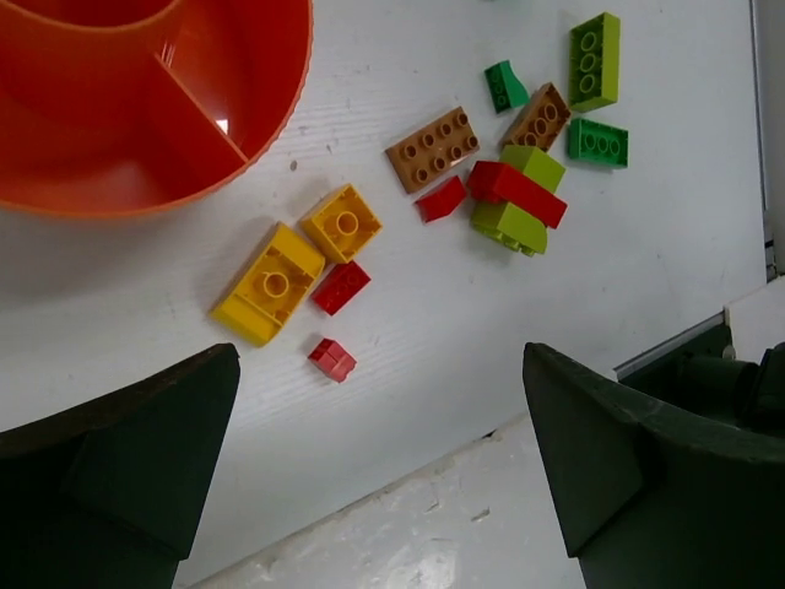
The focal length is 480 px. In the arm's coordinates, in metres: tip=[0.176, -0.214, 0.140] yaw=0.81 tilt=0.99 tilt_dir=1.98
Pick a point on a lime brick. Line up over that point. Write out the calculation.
Lime brick: pixel (530, 160)
Going straight down, the gripper lands at: (270, 331)
Error right in the picture ~ 0.161 m
Error up in the picture ~ 0.105 m
Picture right, in the arm's axes = (cos(yaw), sin(yaw)) = (cos(0.81), sin(0.81)) = (0.689, 0.724)
Picture up, in the arm's axes = (-sin(yaw), cos(yaw)) = (-0.724, 0.689)
Move = error right * picture right + error up * picture up = 0.161 * (0.689, 0.724) + 0.105 * (-0.724, 0.689) = (0.035, 0.189) m
Target = tip + move = (0.176, -0.214) + (0.035, 0.189) = (0.211, -0.025) m
Distance to move = sqrt(0.035**2 + 0.189**2) = 0.192 m
Lined up before moving (within 0.02 m)? 0.192 >= 0.02, so no
